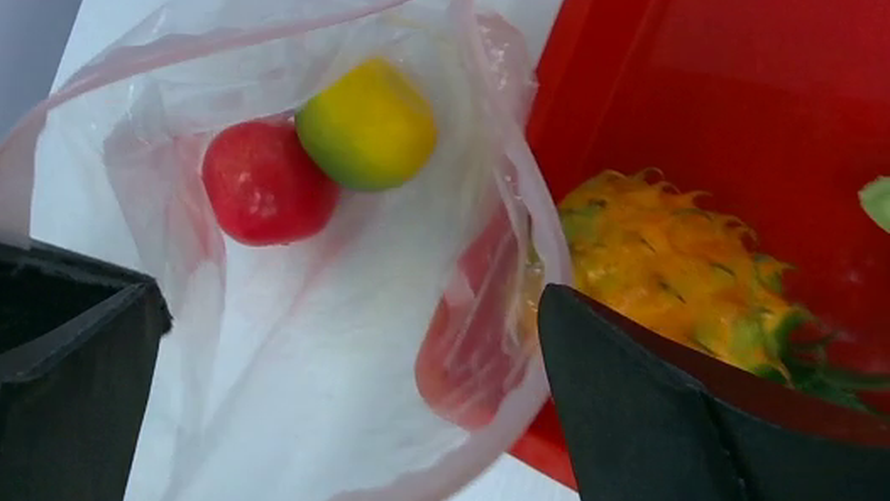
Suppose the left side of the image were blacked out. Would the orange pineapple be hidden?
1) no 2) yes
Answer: 1)
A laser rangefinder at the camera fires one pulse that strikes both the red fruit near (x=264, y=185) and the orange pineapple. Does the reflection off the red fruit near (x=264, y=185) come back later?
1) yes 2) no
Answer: 1)
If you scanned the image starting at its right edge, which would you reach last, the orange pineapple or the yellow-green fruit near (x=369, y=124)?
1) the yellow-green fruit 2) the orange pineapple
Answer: 1)
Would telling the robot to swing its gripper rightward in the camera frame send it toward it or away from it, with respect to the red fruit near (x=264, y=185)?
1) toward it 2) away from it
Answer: 2)
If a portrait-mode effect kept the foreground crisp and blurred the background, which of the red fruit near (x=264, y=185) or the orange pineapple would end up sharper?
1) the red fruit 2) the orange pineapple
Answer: 2)
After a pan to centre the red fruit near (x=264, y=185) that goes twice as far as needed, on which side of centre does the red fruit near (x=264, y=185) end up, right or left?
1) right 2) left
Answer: 1)
